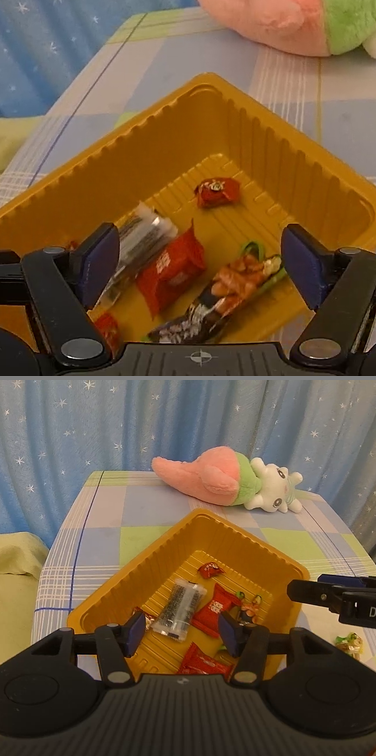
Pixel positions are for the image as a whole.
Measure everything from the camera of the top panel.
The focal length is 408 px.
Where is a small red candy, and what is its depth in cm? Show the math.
Position in the image: (216, 192)
Edges: (194, 196), (240, 188)
Apparent size = √((240 − 194)² + (196 − 188)²) = 47 px
True size ≈ 3.7 cm
Depth = focal length × true size / apparent size = 408 × 3.7 / 47 = 32.1 cm
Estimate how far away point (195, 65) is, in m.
0.502
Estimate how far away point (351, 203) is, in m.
0.233
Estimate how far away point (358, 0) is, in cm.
35.8
